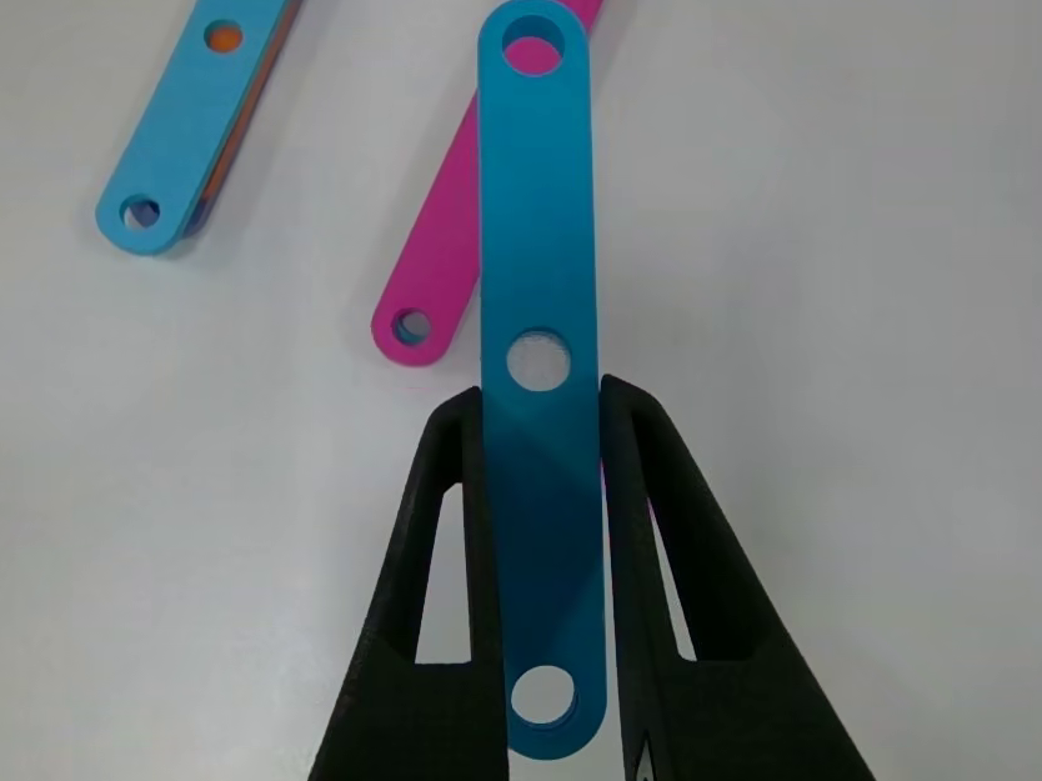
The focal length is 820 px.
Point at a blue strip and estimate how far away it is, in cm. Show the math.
Location: (536, 175)
Endpoints: (481, 379), (600, 377)
Size in the image = √((600 − 481)² + (379 − 377)²) = 119 px
Physical size ≈ 1.9 cm
Distance from the camera = focal length × physical size / size in the image = 820 × 1.9 / 119 = 13.1 cm
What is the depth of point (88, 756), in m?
0.19
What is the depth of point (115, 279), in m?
0.20
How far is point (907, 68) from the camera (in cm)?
22.2
